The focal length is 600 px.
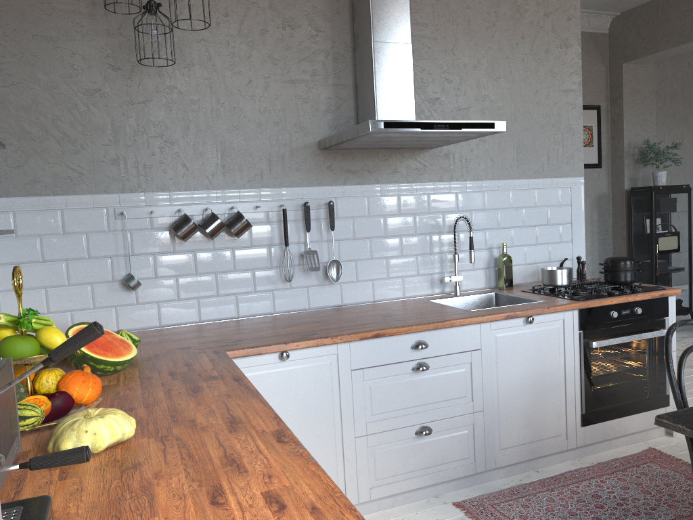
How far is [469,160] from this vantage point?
3.63 m

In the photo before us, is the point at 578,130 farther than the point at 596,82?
No

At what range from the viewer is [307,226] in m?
3.15

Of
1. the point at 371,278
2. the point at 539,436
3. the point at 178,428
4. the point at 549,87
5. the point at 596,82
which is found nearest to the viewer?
the point at 178,428

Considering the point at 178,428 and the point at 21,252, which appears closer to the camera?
the point at 178,428

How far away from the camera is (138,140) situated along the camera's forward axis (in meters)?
2.90

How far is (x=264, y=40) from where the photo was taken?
311 centimetres

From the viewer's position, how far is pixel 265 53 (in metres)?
3.12

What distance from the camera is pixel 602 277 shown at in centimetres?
666

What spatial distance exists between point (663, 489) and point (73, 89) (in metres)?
3.31

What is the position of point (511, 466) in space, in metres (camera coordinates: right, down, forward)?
(0.70, 1.04, 3.02)

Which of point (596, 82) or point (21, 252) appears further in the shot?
point (596, 82)

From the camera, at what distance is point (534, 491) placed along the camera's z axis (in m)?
2.85

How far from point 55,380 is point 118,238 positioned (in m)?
1.30

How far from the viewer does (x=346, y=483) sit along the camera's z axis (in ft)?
8.59

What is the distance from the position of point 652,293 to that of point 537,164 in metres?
1.09

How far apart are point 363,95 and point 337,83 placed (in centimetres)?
19

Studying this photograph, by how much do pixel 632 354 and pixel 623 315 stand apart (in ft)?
0.74

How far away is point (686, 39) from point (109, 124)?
5.24 meters

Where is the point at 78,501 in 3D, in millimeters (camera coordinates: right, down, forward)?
(-558, 459, 1139)

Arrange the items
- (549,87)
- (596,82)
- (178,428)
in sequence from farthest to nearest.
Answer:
(596,82) > (549,87) > (178,428)

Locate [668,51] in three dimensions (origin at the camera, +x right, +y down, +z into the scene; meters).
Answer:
(2.91, -2.05, 5.89)

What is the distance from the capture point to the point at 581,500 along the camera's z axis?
2737 mm
